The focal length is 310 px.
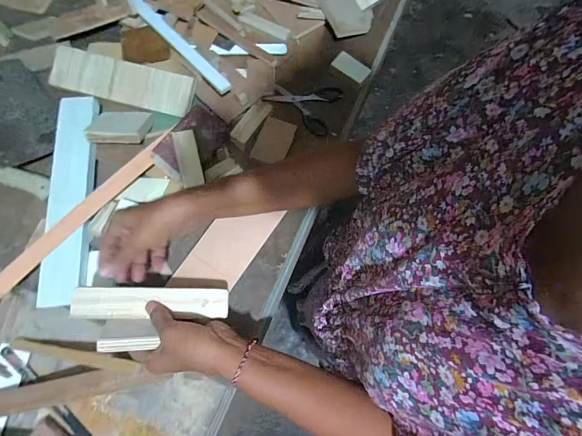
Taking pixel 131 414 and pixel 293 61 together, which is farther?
pixel 293 61

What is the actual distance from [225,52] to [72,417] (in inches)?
24.41

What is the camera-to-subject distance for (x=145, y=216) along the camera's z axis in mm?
331

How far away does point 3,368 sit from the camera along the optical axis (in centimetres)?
43.8

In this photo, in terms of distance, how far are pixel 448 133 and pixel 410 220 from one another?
0.252 feet

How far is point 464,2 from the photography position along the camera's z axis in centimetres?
203.6

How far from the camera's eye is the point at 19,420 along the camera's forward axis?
1.411ft

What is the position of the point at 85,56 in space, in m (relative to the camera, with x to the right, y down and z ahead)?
(-0.336, -0.264, 0.513)

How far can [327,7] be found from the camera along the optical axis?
573 millimetres

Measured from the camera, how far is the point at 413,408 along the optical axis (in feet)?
0.77

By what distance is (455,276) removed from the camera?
8.76 inches

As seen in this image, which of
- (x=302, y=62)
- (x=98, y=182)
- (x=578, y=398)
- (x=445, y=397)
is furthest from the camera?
(x=302, y=62)

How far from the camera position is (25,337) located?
0.46 meters

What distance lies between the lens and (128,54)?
1.795 feet

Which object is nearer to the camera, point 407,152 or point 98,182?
point 407,152

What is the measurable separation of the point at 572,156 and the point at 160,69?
21.39 inches

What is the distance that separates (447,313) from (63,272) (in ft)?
1.49

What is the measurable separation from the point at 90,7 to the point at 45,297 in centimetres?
53.6

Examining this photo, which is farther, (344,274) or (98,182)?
(98,182)

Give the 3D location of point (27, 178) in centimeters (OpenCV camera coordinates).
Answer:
(-38.2, -5.7, 45.4)

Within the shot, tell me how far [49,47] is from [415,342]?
698mm

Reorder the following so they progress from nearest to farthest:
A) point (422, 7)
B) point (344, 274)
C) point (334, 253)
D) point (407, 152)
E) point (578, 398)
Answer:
point (578, 398), point (407, 152), point (344, 274), point (334, 253), point (422, 7)

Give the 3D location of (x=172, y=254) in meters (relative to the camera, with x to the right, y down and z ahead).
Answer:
(-0.172, 0.053, 0.456)
